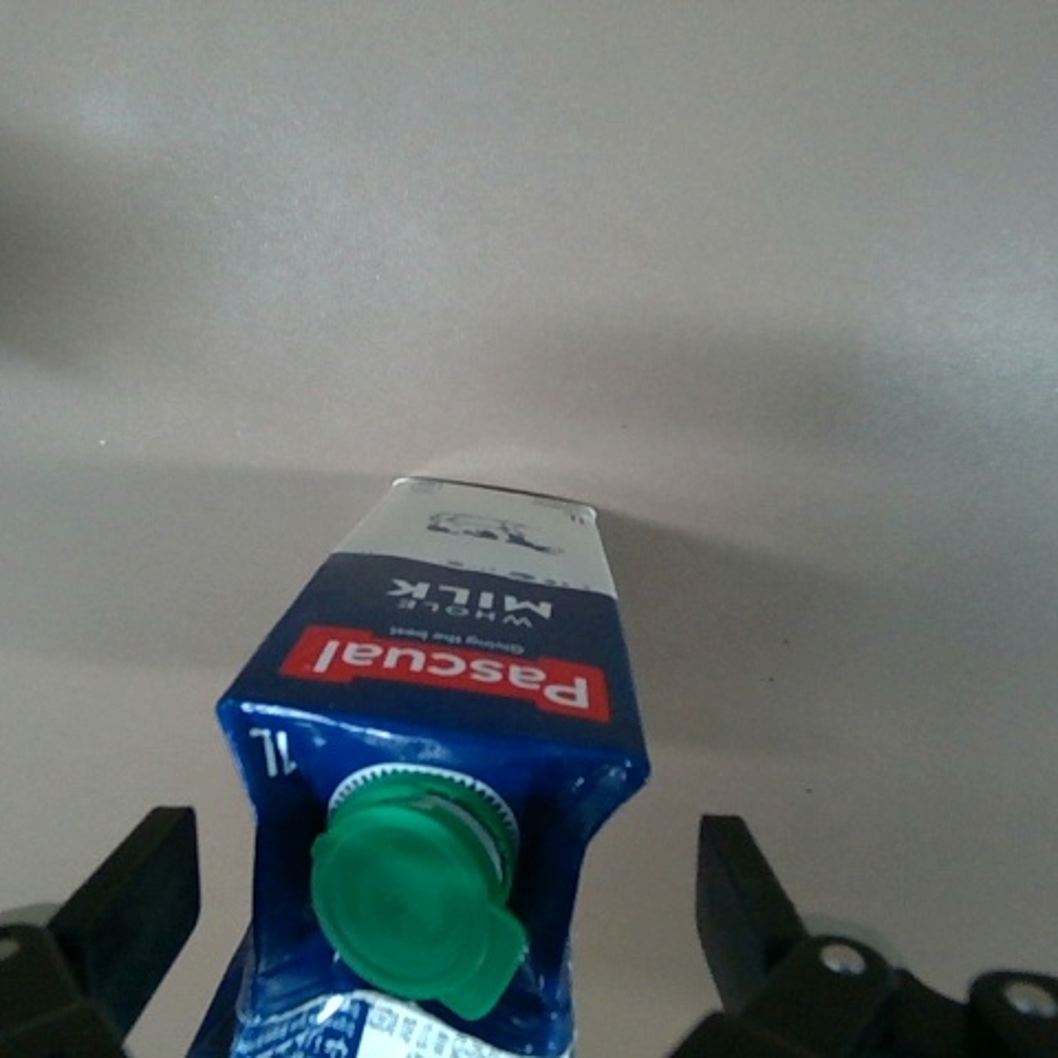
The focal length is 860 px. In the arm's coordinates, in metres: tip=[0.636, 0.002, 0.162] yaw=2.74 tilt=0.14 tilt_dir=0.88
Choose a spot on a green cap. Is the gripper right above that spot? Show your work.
Green cap: pixel (428, 902)
Going straight down, the gripper lands at: (449, 861)
Offset right in the image ≈ 0.002 m
Offset up in the image ≈ 0.017 m (measured parallel to the ground, though from here the point appears below the landing spot)
Image right, in the arm's axes = (cos(yaw), sin(yaw)) = (cos(2.74), sin(2.74)) = (-0.920, 0.391)
Image up, in the arm's axes = (-sin(yaw), cos(yaw)) = (-0.391, -0.920)
Move = offset right × image right + offset up × image up = 0.002 × (-0.920, 0.391) + 0.017 × (-0.391, -0.920) = (-0.008, -0.015) m
Target = tip + move = (0.636, 0.002) + (-0.008, -0.015) = (0.628, -0.013) m
Length of the move = √((-0.008)² + (-0.015)²) = 0.017 m
Lined up (within 0.02 m)? 0.017 < 0.02, so yes
